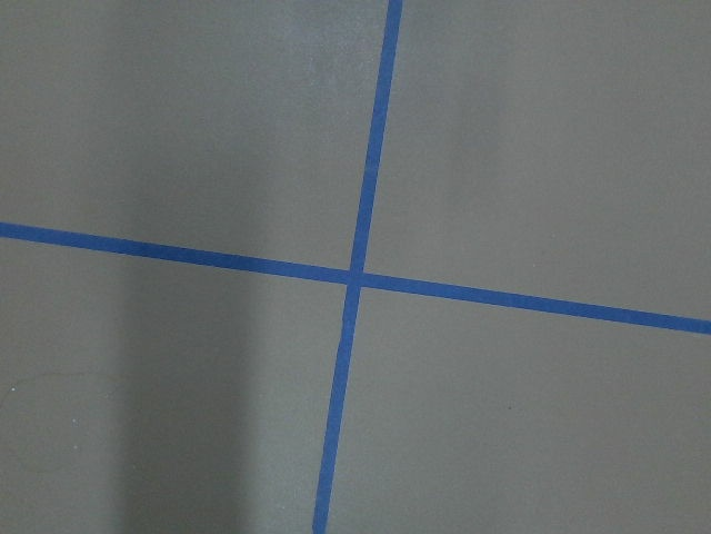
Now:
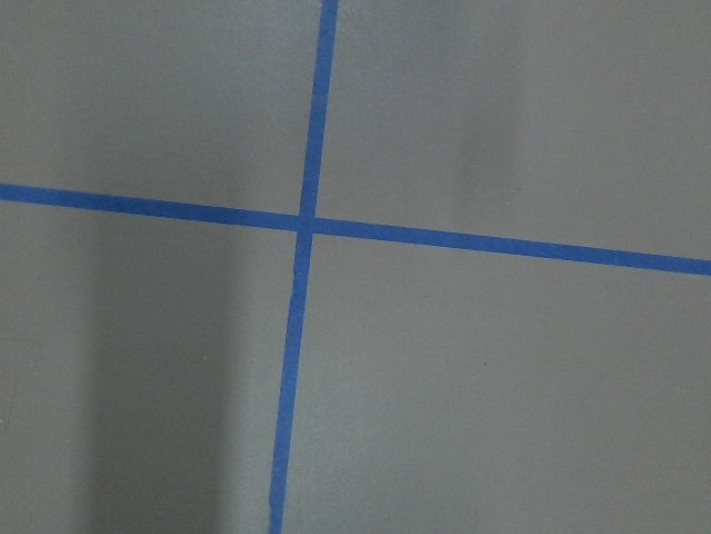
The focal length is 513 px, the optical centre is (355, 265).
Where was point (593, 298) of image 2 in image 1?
[607, 351]
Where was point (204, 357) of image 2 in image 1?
[260, 395]
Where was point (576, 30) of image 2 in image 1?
[595, 116]
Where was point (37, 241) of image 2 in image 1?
[116, 287]
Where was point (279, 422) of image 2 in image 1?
[324, 455]
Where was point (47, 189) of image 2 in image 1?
[128, 241]
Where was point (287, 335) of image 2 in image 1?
[334, 377]
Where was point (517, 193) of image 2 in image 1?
[541, 256]
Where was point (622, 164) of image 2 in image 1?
[634, 233]
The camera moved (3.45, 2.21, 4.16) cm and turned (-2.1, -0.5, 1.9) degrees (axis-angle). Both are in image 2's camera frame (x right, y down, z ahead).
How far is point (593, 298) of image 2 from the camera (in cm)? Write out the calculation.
Same point in image 1: (607, 351)
Lens distortion: small
Corrected for the turn = (607, 351) rotated by (2.1, 0.5, -1.9) degrees = (614, 324)
Parallax in y = 324 - 298 = 26 px
Pixels from centre = 324 - 265 = 59 px
Depth = (focal length * move down - pixels from centre * move ahead) / parallax = (513 * 2.21 - 59 * 4.16) / 26 = (1133.73 - 245.44) / 26 = 888.29 / 26 = 34.2 cm
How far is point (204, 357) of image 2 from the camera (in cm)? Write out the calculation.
Same point in image 1: (260, 395)
Lens distortion: small
Corrected for the turn = (260, 395) rotated by (2.1, 0.5, -1.9) degrees = (269, 378)
Parallax in x = 269 - 204 = 65 px
Pixels from centre = 269 - 355 = -86 px
Depth = (focal length * move right - pixels from centre * move ahead) / parallax = (513 * 3.45 - (-86) * 4.16) / 65 = (1769.85 - (-357.76)) / 65 = 2127.61 / 65 = 32.7 cm
